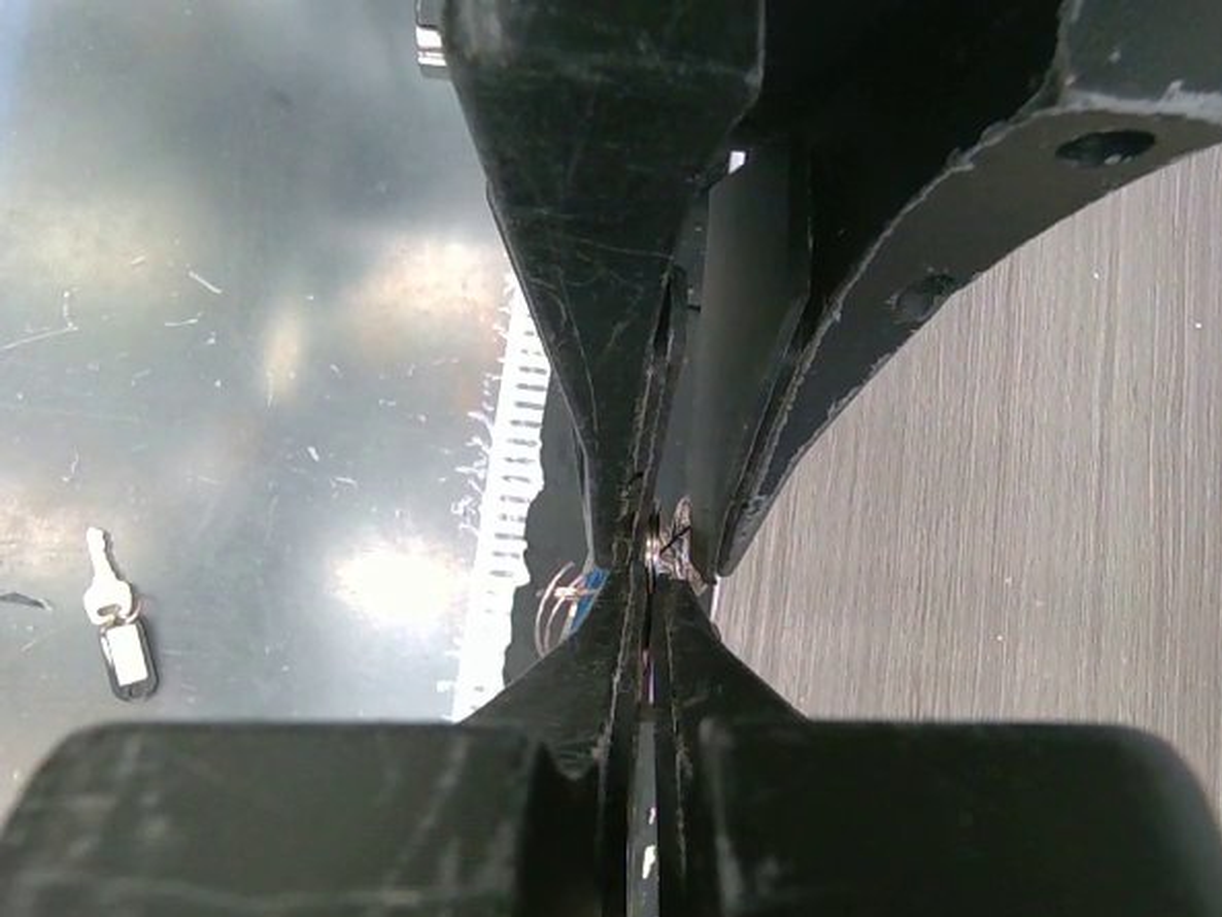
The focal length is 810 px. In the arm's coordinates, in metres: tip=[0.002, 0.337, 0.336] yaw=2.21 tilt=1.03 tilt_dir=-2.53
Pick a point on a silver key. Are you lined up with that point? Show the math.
Silver key: at (108, 602)
Spot straight below the gripper: (625, 608)
Error right in the image ≈ -0.287 m
Error up in the image ≈ -0.001 m
Image right, in the arm's axes = (cos(yaw), sin(yaw)) = (cos(2.21), sin(2.21)) = (-0.597, 0.803)
Image up, in the arm's axes = (-sin(yaw), cos(yaw)) = (-0.803, -0.597)
Move = error right * image right + error up * image up = -0.287 * (-0.597, 0.803) + (-0.001) * (-0.803, -0.597) = (0.172, -0.230) m
Goal = tip + move = (0.002, 0.337) + (0.172, -0.230) = (0.174, 0.107) m
Length of the move = sqrt(0.172^2 + (-0.230)^2) = 0.287 m
Lined up (within 0.02 m)? 0.287 >= 0.02, so no
